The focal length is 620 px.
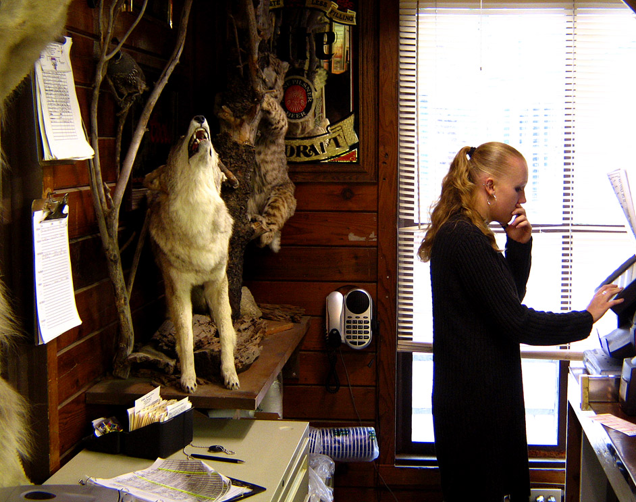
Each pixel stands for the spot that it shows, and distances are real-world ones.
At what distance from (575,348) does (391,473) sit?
99 cm

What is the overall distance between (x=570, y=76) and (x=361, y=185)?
990 mm

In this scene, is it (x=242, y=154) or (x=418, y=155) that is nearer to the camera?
(x=242, y=154)

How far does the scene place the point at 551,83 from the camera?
103 inches

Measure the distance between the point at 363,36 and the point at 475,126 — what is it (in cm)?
62

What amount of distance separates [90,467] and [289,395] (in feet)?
4.53

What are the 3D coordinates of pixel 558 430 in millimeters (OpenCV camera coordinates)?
(1103, 820, 2841)

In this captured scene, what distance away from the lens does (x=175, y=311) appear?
1795mm

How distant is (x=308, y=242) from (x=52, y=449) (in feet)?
4.86

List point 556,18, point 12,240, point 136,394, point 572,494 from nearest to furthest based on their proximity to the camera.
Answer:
1. point 12,240
2. point 136,394
3. point 572,494
4. point 556,18

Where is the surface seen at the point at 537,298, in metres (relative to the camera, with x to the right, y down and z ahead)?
(0.96, 0.21, 2.71)

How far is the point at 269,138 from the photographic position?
251 cm

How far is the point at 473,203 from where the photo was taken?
193cm

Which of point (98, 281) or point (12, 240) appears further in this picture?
point (98, 281)

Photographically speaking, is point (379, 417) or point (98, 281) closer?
point (98, 281)

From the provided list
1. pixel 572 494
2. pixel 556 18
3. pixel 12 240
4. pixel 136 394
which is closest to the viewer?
pixel 12 240

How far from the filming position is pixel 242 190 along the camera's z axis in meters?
2.12

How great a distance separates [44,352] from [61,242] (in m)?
0.27

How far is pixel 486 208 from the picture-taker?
1958 millimetres

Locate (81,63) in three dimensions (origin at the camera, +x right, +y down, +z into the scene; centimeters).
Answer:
(-63, -50, 164)

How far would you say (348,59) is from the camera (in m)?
2.68

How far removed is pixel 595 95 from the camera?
103 inches

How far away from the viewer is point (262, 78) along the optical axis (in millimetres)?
2172
